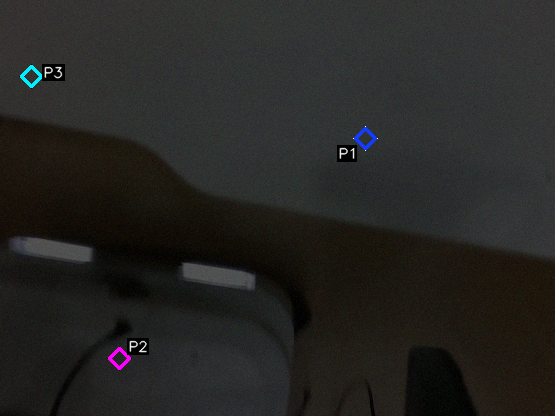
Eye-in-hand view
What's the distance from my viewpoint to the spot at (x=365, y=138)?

Depth: 39.2 cm.

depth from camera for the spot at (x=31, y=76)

39.8 cm.

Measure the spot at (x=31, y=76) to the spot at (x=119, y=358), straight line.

Estimated: 18.7 cm.

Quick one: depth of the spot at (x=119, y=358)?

40.2 cm, roughly.

